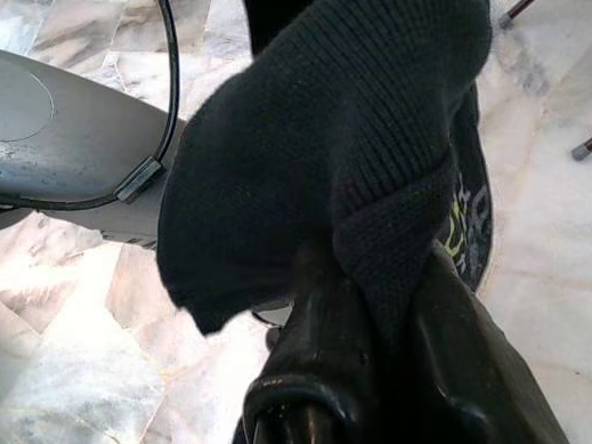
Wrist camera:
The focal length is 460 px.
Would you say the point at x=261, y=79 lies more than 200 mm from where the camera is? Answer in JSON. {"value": false}
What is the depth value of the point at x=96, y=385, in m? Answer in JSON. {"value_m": 0.943}
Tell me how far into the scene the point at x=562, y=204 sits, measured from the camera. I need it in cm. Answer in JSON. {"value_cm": 82.5}
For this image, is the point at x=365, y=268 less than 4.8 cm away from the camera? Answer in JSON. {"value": false}
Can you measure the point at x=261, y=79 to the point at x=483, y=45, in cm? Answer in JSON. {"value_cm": 3.8}
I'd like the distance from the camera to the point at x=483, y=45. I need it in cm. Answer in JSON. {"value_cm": 7.5}
